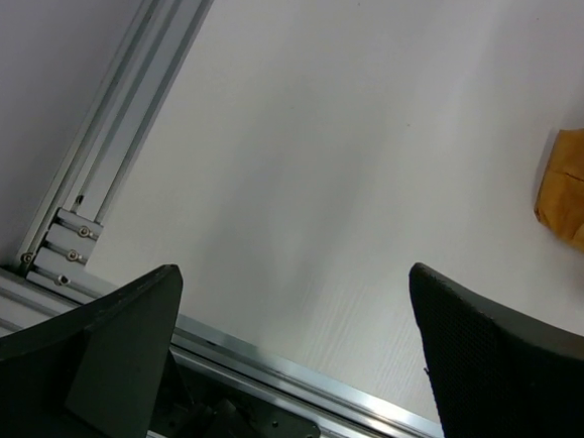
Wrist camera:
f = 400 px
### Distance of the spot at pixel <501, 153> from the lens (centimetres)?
46.7 cm

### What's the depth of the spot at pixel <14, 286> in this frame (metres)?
0.427 m

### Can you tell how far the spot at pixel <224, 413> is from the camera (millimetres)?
309 mm

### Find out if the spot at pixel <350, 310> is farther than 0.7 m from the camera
no

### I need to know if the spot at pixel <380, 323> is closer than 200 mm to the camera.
no

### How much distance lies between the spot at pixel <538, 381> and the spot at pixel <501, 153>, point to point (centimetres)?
45.8 cm

